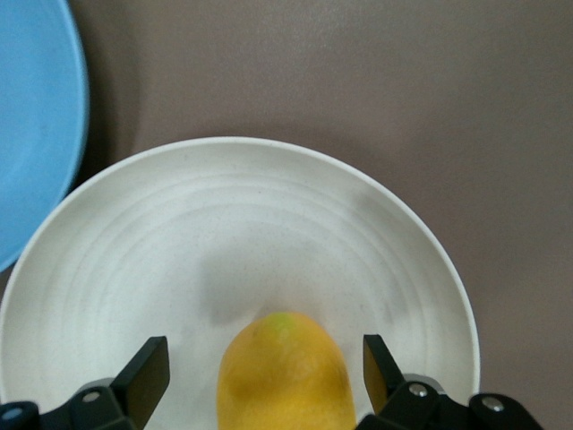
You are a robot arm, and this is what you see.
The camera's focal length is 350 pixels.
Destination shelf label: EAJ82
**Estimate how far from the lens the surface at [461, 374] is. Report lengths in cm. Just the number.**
16.0

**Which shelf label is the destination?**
Shelf EAJ82

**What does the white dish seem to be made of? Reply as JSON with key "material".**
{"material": "ceramic"}

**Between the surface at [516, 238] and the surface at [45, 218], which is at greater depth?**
surface at [516, 238]

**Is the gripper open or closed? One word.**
Open

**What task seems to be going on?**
The gripper seems to be picking up or putting down a yellow fruit.

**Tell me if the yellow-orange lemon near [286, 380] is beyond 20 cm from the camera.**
no

